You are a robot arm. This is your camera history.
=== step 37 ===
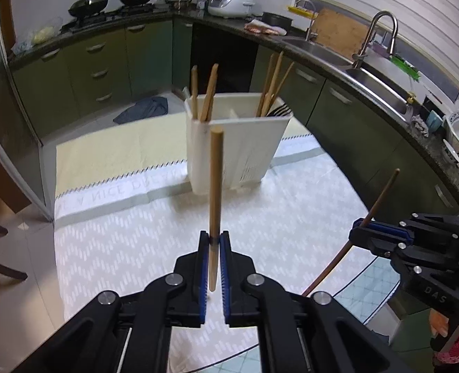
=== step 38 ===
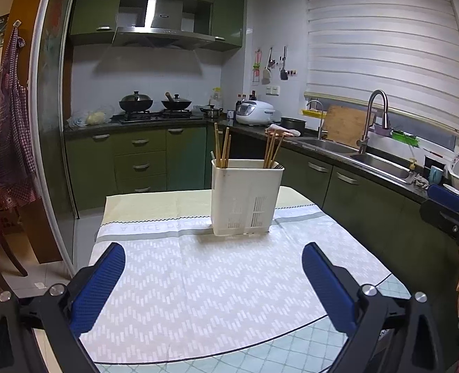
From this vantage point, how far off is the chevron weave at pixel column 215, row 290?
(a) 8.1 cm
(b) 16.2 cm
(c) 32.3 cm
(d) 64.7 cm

c

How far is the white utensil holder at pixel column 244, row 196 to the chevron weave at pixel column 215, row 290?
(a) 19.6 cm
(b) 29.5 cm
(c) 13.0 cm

a

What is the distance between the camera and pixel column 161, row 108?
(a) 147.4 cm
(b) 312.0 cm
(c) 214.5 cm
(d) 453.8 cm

c

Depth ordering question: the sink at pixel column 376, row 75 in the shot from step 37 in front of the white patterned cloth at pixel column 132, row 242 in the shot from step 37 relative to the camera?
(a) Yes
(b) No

b

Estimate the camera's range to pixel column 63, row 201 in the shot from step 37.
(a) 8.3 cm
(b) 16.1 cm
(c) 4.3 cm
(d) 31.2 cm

d

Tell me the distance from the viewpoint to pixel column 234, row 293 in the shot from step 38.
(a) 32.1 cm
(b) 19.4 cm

a

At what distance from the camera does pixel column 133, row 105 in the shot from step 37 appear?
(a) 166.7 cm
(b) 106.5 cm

a

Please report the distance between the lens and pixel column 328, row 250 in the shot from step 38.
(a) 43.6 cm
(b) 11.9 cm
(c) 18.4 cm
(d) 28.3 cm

a

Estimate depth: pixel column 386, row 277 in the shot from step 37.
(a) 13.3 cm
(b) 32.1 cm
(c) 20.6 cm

b

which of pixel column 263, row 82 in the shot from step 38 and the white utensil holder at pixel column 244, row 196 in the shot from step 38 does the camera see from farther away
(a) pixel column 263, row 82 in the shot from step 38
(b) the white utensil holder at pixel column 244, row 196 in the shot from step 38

a

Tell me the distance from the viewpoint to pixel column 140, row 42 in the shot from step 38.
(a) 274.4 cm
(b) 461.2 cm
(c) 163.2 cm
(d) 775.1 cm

c

